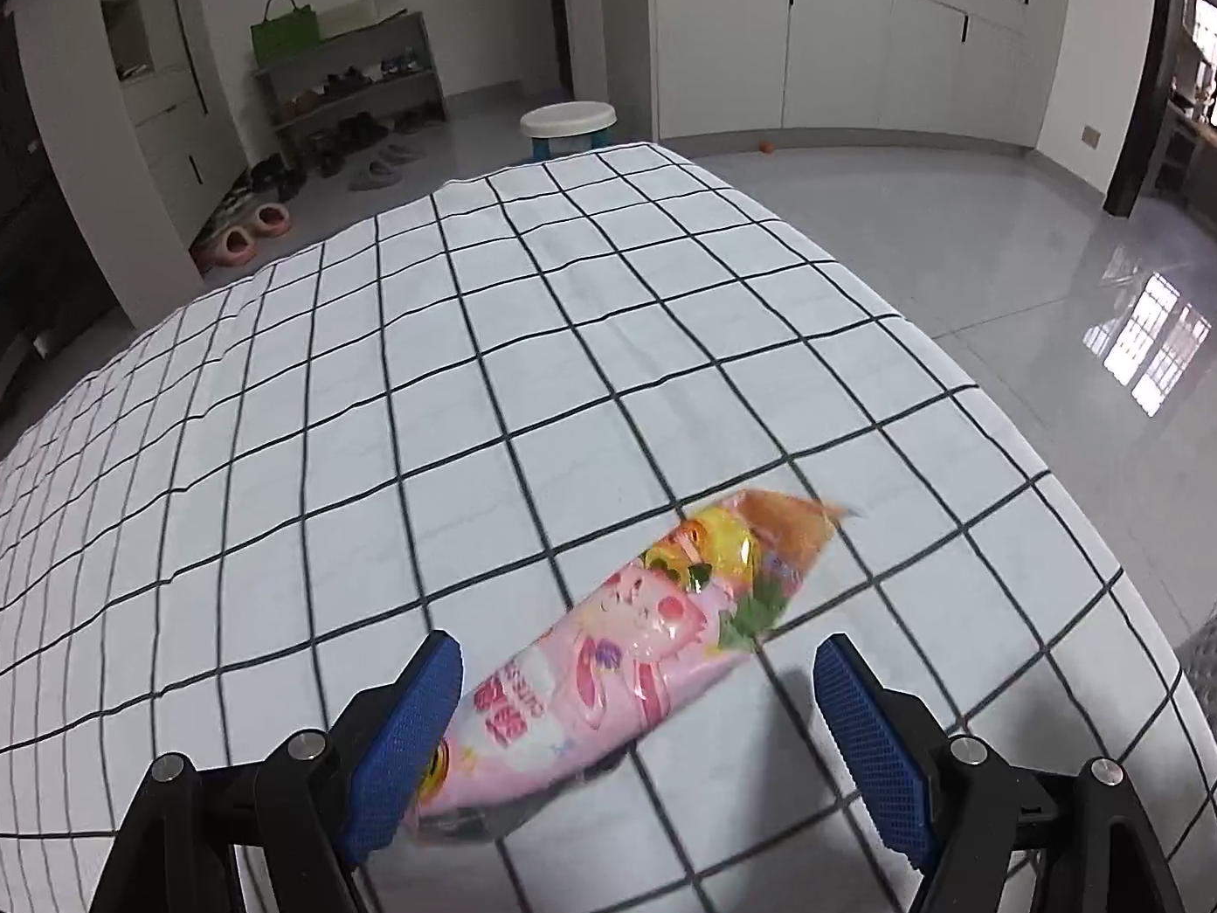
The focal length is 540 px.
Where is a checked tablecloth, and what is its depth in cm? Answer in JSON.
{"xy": [377, 438], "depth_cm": 17.4}
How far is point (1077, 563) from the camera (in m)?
0.131
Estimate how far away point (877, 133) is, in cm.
140.8
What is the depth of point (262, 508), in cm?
15.8
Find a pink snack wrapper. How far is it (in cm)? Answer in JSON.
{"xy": [622, 665], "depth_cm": 10.8}
